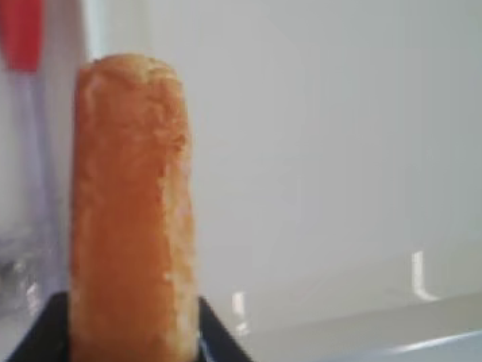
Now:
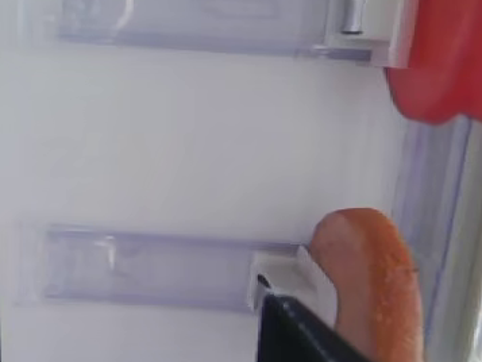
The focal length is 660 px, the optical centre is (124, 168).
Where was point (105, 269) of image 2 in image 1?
out of view
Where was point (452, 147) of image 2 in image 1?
[61, 115]
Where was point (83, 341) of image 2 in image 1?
out of view
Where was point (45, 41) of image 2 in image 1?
out of view
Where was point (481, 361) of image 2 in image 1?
hidden
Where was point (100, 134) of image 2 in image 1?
out of view
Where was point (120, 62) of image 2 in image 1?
out of view
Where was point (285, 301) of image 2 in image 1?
on the gripper
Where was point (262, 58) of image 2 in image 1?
out of view
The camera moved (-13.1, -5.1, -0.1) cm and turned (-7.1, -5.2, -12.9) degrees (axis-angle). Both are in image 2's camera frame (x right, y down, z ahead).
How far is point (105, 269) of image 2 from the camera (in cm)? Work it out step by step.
In image 1: out of view, so can't triangulate
Depth: about 29.8 cm
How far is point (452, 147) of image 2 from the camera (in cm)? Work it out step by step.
In image 1: (61, 115)
Lens distortion: small
Corrected for the turn = (61, 115) rotated by (7.1, 5.2, 12.9) degrees = (143, 26)
Shift in x = 143 - 452 = -309 px
Pixels from centre = 143 - 124 = 19 px
Depth = (focal length * move right - pixels from centre * move ahead) / shift = (660 * (-13.1) - 19 * (-0.1)) / (-309) = (-8646 - (-1.9)) / (-309) = -8644.1 / (-309) = 28.0 cm
